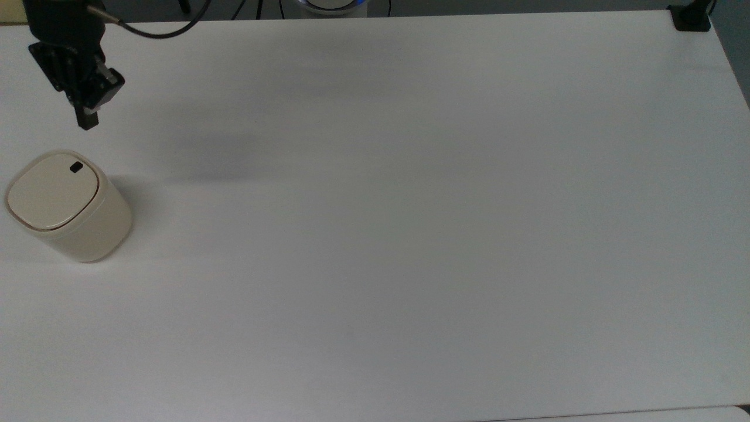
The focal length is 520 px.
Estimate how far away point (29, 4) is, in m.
0.531
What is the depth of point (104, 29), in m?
0.589
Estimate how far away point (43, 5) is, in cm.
52.9
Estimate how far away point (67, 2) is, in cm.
54.9
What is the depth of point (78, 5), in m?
0.542
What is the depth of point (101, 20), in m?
0.575
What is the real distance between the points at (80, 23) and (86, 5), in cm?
2.0
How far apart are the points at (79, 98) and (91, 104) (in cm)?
1.8
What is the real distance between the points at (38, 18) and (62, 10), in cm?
2.9
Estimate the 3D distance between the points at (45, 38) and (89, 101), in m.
0.085
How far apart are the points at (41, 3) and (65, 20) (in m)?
0.025
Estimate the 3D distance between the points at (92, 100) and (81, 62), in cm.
4.7
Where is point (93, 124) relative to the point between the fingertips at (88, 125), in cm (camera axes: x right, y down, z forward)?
1.2, 0.1, -1.1
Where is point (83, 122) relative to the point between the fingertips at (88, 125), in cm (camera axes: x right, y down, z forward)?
0.3, 0.0, -1.8
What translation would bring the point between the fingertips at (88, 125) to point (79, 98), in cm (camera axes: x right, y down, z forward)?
1.4, -2.4, -4.5
